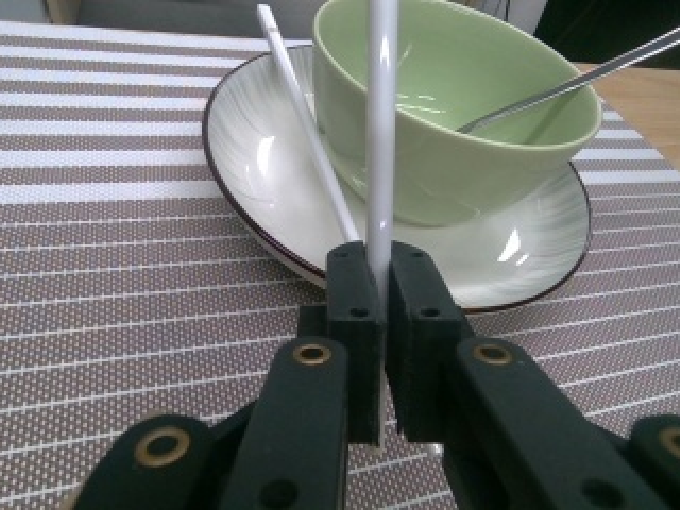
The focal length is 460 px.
* **the spot at pixel (404, 474) camera depth:** 15.2 centimetres
* **the spot at pixel (324, 377) camera distance:** 6.6 centimetres
* **greater camera distance (the spot at pixel (287, 211), the spot at pixel (355, 260)):** the spot at pixel (287, 211)
* **the spot at pixel (406, 230) depth estimate:** 21.1 centimetres
* **spatial distance the spot at pixel (406, 230) to the spot at pixel (11, 417):** 16.2 centimetres
* **the spot at pixel (579, 24) z distance from camera:** 119.8 centimetres
* **the spot at pixel (404, 474) ↔ the spot at pixel (355, 260) distance:** 9.1 centimetres
